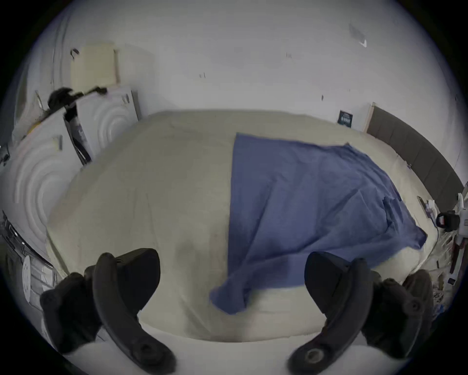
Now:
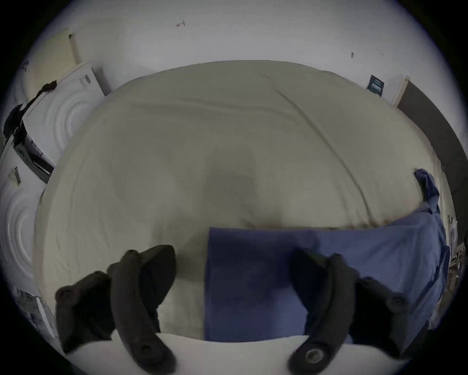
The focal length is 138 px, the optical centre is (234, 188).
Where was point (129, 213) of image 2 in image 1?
[196, 163]
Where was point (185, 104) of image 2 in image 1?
[214, 135]
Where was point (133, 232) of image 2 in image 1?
[199, 167]
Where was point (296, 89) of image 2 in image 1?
[268, 130]
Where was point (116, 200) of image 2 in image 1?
[188, 161]
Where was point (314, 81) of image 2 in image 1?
[283, 125]
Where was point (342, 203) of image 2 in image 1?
[273, 163]
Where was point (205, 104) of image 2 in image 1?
[223, 136]
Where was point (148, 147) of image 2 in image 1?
[201, 147]
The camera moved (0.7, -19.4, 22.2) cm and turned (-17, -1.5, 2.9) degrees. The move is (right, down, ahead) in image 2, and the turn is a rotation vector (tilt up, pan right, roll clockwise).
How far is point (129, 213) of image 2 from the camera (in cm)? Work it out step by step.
In image 1: (196, 163)
Lens distortion: too large to triangulate
Depth by eye: about 11.4 cm
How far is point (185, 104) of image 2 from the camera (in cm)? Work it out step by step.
In image 1: (214, 135)
Lens distortion: too large to triangulate
Depth by eye: about 20.6 cm
